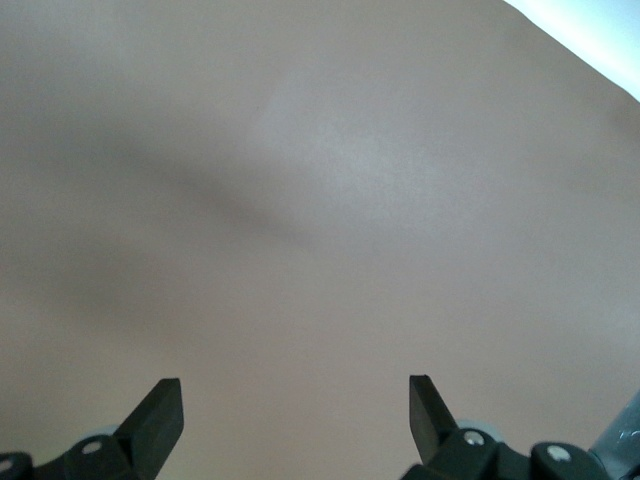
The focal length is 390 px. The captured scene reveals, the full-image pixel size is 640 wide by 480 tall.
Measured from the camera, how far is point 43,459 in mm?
602

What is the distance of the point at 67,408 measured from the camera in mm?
588

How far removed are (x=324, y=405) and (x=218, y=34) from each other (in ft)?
1.824

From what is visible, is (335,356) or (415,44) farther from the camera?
(335,356)

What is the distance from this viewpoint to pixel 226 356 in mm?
588

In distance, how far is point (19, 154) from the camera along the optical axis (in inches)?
19.99

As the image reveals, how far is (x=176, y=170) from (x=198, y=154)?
0.123 ft

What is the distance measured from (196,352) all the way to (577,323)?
1.948 ft

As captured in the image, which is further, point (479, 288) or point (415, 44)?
point (479, 288)

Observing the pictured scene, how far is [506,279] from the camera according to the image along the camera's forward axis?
581 mm

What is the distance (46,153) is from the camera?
0.510 meters

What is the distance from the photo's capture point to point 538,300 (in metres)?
0.591

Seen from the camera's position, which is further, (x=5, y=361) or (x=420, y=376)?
(x=5, y=361)

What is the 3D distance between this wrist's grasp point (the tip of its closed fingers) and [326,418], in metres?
0.508

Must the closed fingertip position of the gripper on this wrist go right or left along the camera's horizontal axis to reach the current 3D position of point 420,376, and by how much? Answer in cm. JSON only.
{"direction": "right", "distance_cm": 5.0}

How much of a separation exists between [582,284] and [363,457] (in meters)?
0.444

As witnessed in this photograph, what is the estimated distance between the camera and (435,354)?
0.603 m

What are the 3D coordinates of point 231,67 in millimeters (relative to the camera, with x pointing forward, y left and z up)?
(498, 118, 225)

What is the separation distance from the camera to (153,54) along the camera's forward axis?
49.0 centimetres

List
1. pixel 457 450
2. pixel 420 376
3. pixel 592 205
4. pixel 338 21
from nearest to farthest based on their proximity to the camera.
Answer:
1. pixel 457 450
2. pixel 420 376
3. pixel 338 21
4. pixel 592 205

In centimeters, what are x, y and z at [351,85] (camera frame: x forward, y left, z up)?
(51.0, -3.8, 20.6)

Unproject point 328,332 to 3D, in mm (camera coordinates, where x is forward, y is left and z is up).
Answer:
(588, -9, -138)

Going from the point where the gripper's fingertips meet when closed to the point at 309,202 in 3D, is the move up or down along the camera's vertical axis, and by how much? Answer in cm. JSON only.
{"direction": "up", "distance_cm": 11.5}

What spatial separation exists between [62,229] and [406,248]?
486 mm

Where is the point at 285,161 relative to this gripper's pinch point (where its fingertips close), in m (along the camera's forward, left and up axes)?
(0.366, 0.040, 0.169)

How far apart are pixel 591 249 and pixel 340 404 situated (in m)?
0.452

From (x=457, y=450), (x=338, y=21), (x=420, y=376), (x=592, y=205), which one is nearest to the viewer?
(x=457, y=450)
